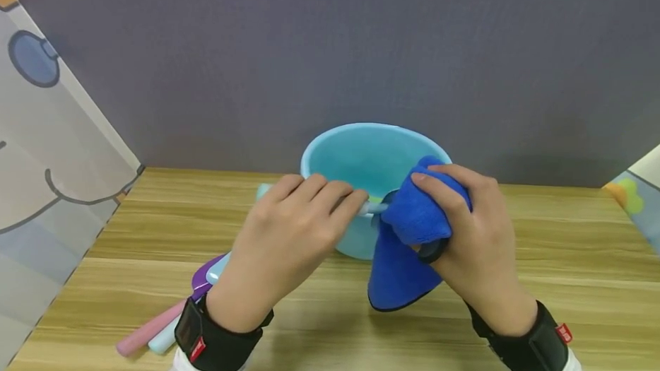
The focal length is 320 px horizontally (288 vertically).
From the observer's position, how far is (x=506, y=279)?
0.276m

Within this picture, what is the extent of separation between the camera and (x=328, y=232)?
0.785 feet

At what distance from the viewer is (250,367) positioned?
424mm

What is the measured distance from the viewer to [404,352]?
0.424 m

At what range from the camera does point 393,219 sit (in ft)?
0.924

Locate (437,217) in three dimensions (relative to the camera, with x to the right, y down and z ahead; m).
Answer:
(0.089, 0.029, 0.258)

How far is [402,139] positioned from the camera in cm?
49.7

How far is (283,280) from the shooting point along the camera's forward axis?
243 mm

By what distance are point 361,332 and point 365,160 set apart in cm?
29.8

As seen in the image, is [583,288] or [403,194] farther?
[583,288]

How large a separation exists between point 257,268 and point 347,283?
1.005ft

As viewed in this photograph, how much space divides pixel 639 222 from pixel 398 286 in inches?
22.08

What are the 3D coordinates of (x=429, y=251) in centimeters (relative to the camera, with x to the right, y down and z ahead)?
(8.7, 6.4, 27.3)

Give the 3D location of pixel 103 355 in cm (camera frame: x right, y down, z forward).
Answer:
(-30.3, 25.4, 42.8)

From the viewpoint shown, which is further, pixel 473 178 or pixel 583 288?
pixel 583 288

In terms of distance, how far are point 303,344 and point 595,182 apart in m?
0.681

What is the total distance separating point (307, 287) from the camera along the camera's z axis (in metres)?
0.510

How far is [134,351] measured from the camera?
41.3cm

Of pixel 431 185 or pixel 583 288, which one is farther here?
pixel 583 288

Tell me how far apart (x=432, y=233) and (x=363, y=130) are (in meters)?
0.298

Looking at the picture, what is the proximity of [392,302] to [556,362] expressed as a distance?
164 millimetres
